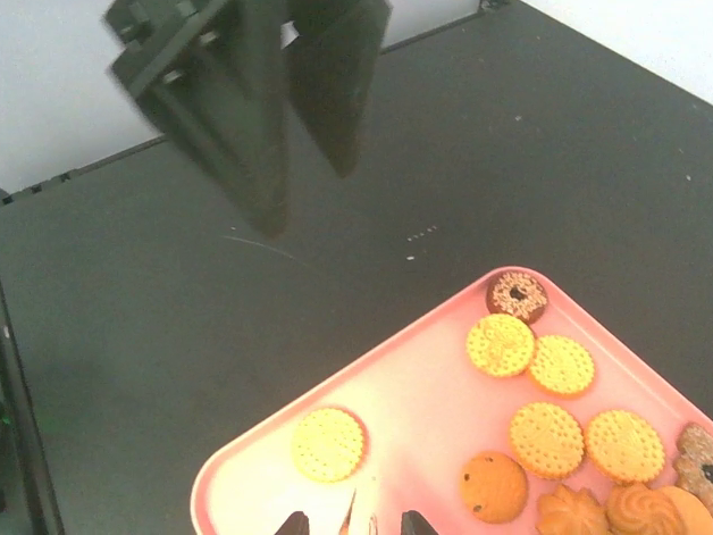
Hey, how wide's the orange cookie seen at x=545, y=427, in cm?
approx. 4.7 centimetres

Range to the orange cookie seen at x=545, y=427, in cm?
approx. 32.1 centimetres

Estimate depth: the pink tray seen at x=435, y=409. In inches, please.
approx. 13.4 inches

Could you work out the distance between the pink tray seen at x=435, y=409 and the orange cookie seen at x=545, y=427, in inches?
approx. 2.8 inches

